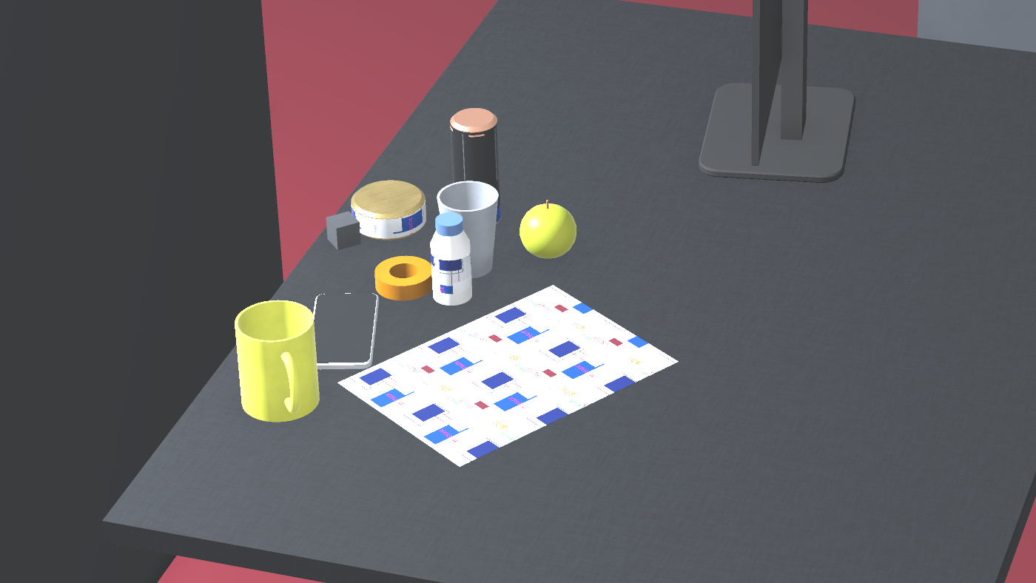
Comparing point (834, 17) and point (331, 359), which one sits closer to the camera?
point (331, 359)

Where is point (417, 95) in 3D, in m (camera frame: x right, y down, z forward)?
(-0.168, -0.327, 5.590)

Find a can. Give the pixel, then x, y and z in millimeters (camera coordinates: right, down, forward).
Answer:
[389, 209], at (-145, -93, 3786)

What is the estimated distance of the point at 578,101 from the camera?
4.065 metres

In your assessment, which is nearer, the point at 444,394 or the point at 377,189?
the point at 444,394

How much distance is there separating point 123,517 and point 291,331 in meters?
0.295

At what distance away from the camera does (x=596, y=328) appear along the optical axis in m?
3.623

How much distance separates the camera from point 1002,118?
13.108 ft

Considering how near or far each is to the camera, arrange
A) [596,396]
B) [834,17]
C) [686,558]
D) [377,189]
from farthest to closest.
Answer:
[834,17] > [377,189] > [596,396] > [686,558]

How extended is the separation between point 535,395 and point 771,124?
24.67 inches

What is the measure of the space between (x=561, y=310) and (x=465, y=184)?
0.186 meters

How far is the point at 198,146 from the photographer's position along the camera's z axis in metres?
4.362

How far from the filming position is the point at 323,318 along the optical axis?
143.39 inches

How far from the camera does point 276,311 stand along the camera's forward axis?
3.508 metres

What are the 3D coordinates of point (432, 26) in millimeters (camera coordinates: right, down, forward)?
(-149, -461, 5806)

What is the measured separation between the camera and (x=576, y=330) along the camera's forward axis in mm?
3620

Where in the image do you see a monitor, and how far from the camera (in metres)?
[795, 114], 3.928 metres

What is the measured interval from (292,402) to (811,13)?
2.550 metres

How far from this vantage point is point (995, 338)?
358.1 centimetres
